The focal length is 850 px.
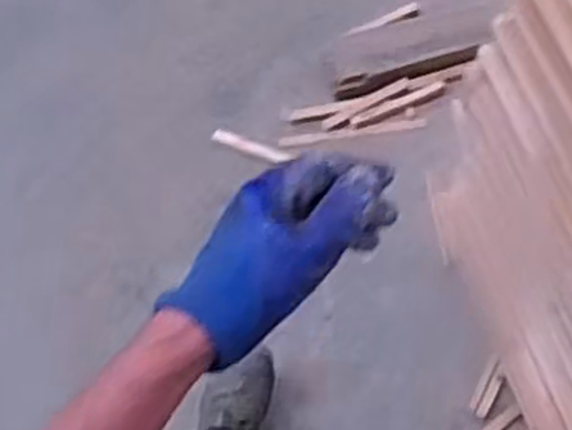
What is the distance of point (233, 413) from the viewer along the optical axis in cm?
125.4

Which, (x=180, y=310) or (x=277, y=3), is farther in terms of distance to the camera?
(x=277, y=3)

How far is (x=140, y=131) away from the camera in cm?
169.6

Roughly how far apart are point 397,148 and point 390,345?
377 millimetres

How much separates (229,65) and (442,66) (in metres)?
0.421

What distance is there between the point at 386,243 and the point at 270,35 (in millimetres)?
510

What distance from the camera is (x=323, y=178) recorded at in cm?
50.2

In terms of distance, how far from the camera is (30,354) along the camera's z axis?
1.656 m

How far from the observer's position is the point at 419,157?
158.8 centimetres

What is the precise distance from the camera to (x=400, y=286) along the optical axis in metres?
1.476

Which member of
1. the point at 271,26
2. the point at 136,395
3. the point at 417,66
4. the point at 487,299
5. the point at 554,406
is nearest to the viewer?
the point at 136,395

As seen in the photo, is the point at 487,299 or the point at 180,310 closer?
the point at 180,310

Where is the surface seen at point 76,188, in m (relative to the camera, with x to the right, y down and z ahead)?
(-0.406, -0.049, 1.690)

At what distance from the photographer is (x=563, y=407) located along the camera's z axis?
3.497 feet

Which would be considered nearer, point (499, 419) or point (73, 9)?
point (499, 419)

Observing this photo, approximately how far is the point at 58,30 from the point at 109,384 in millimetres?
1384

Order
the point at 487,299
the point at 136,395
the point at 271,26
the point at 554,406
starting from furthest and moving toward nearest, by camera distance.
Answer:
the point at 271,26 > the point at 487,299 > the point at 554,406 > the point at 136,395

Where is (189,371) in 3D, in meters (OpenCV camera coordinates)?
(-0.052, 0.084, 0.455)

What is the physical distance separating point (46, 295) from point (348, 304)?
0.609 m

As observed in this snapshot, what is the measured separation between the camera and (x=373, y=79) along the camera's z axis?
156.5cm

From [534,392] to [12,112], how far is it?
1101mm

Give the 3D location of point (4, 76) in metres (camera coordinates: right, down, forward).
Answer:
(-0.533, -0.260, 1.675)

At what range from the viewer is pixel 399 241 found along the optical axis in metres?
1.492
